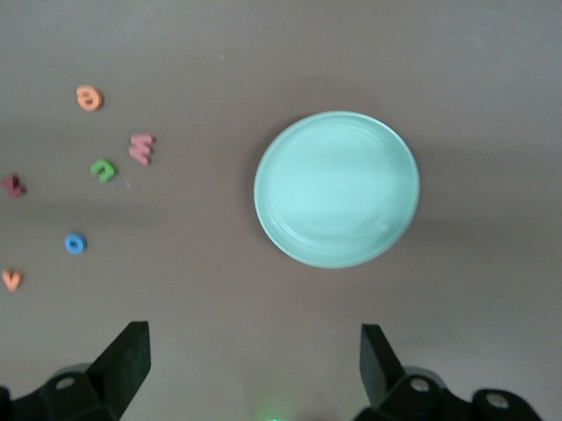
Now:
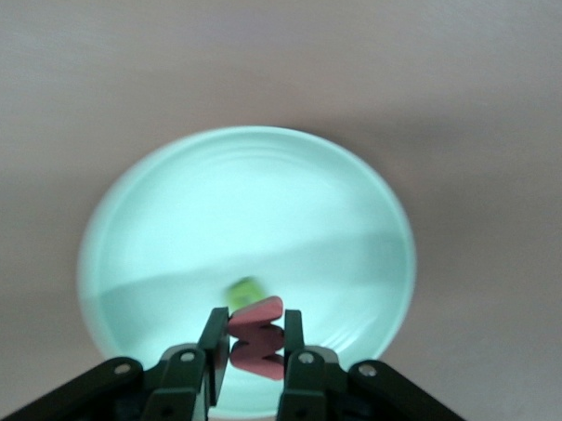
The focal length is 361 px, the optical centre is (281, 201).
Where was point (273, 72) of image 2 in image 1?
[372, 89]
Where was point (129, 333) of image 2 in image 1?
[266, 204]
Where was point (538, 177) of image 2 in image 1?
[496, 171]
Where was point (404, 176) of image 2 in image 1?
[424, 155]
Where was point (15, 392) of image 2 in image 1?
[193, 226]
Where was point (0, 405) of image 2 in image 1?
[184, 231]
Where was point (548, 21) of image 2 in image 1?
[516, 91]
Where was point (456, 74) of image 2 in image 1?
[463, 108]
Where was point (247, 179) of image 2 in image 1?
[346, 139]
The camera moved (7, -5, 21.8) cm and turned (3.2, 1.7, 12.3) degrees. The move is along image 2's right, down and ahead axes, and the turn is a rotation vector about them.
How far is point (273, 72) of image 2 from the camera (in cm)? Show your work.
Same point in image 1: (372, 89)
Lens distortion: small
Corrected for the turn = (372, 89) rotated by (-3.2, -1.7, -12.3) degrees = (336, 96)
Shift in x = 336 - 273 = 63 px
Pixels from centre = 336 - 281 = 55 px
Depth = (focal length * move right - pixels from centre * move ahead) / shift = (361 * 7 - 55 * 21.8) / 63 = (2527 - 1199) / 63 = 1328 / 63 = 21.1 cm
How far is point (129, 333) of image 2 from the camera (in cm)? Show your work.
Same point in image 1: (266, 204)
Lens distortion: small
Corrected for the turn = (266, 204) rotated by (-3.2, -1.7, -12.3) degrees = (258, 228)
Shift in x = 258 - 129 = 129 px
Pixels from centre = 258 - 281 = -23 px
Depth = (focal length * move right - pixels from centre * move ahead) / shift = (361 * 7 - (-23) * 21.8) / 129 = (2527 - (-501.4)) / 129 = 3028.4 / 129 = 23.5 cm
